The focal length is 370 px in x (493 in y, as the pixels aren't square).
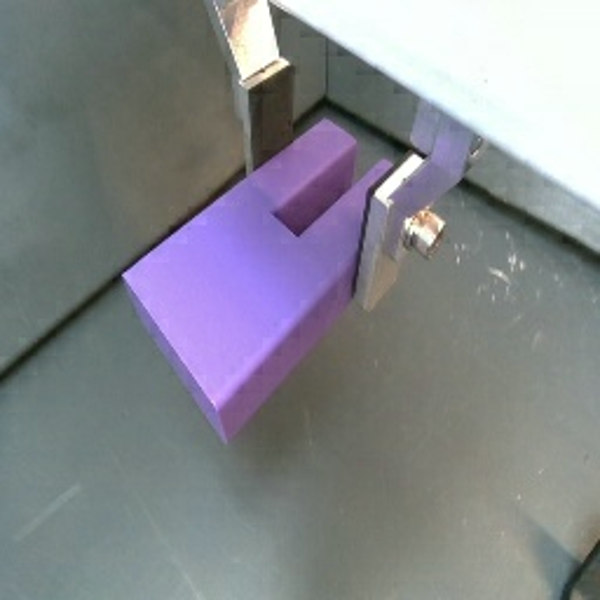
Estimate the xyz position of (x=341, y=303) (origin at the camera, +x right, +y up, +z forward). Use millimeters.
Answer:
(19, 0, 143)

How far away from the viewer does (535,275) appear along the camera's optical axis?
22.6cm

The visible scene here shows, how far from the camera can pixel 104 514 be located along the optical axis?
16.7cm

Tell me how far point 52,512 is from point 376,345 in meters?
0.171

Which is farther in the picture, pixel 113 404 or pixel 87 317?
pixel 87 317

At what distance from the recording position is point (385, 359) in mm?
201

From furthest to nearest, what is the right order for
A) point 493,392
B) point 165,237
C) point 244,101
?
point 165,237 > point 493,392 > point 244,101

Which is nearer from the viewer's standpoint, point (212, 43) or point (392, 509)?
point (392, 509)

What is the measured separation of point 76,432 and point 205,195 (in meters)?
0.137

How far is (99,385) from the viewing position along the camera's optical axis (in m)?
0.199

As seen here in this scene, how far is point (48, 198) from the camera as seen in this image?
206 mm

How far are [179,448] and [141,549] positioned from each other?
0.036 metres

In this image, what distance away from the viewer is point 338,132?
0.578 feet

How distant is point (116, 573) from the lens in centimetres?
15.6

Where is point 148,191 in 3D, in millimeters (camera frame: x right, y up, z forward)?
(-93, 54, 235)

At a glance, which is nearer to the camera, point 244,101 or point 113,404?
point 244,101

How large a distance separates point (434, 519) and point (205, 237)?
0.135 meters

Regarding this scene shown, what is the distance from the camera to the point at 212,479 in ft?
0.569

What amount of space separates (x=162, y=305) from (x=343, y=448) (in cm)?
10.2

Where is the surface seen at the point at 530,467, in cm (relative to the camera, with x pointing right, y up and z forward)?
(11.2, -5.8, 17.1)

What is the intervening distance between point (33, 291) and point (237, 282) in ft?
0.474

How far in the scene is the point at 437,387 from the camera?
0.631 feet

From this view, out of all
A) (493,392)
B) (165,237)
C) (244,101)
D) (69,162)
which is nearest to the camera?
(244,101)
